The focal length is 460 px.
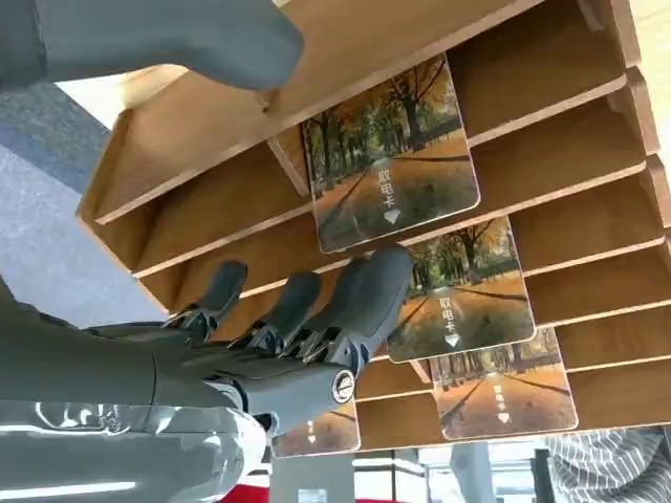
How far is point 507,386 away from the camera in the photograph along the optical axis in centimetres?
18.6

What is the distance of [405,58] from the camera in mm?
119

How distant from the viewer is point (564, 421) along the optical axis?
176 millimetres

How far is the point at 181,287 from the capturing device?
0.230 metres

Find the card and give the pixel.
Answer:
(388,157)

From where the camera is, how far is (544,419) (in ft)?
0.587

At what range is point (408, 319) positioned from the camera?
0.166 m

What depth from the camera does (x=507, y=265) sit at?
152 millimetres

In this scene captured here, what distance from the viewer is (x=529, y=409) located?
7.15 inches
